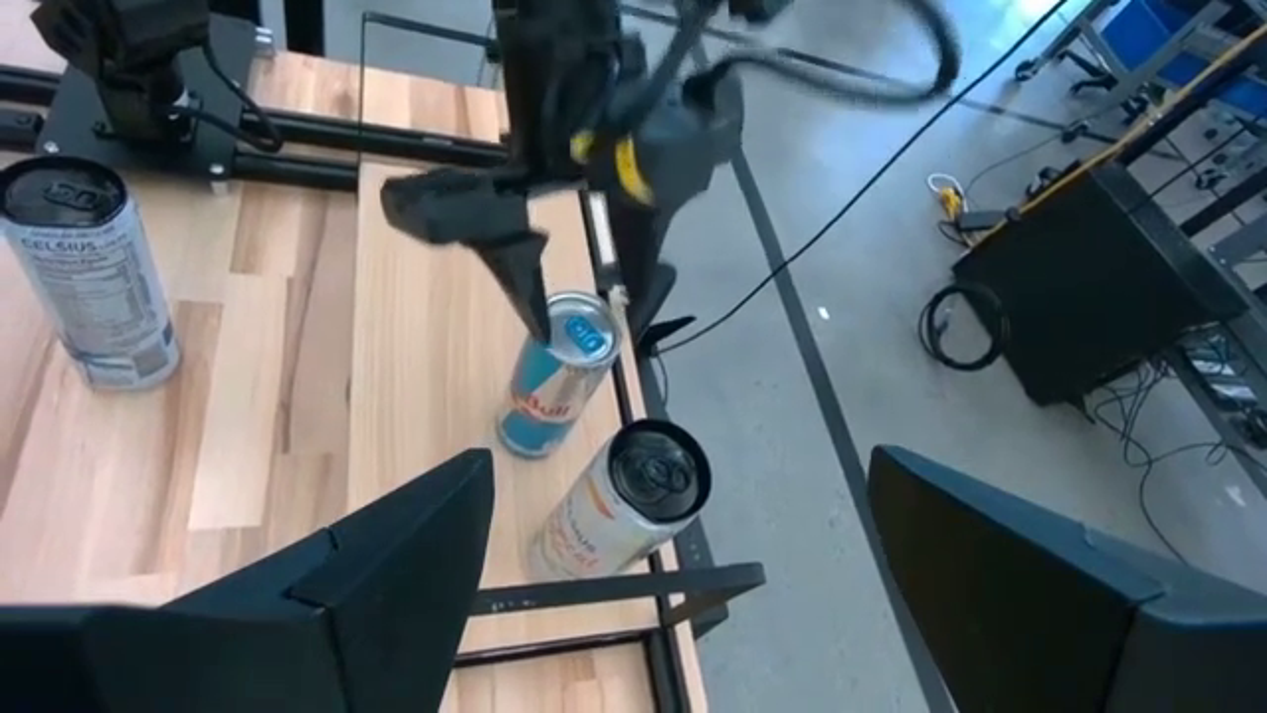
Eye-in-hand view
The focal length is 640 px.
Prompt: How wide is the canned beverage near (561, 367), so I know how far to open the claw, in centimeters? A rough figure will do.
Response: 5 cm

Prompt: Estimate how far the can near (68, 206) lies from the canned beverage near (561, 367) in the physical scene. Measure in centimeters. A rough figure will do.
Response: 26 cm

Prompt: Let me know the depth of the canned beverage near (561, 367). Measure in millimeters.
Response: 366 mm

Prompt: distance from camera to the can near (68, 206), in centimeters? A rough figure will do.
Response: 32 cm

